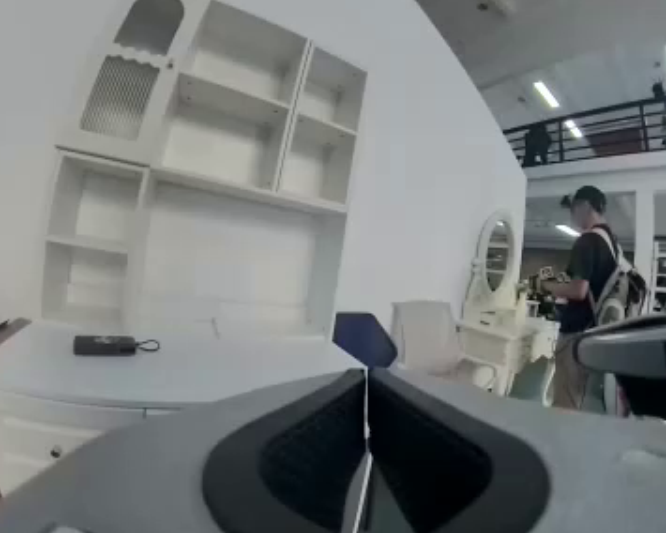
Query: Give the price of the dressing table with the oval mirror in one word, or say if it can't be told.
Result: Unknown
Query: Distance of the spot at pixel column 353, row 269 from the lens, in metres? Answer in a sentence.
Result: Judging by eye, the spot at pixel column 353, row 269 is 1.42 metres from the camera.
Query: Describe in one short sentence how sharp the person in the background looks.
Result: The person looks somewhat soft and lacks fine detail.
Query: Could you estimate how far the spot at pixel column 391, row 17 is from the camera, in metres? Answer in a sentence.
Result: From where the picture was taken, the spot at pixel column 391, row 17 is about 1.36 metres away.
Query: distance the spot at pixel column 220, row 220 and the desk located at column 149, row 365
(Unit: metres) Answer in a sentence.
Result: Measured in 3D, the distance from the spot at pixel column 220, row 220 to the desk located at column 149, row 365 is 0.62 metres.
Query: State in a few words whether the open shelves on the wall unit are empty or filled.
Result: They are empty.
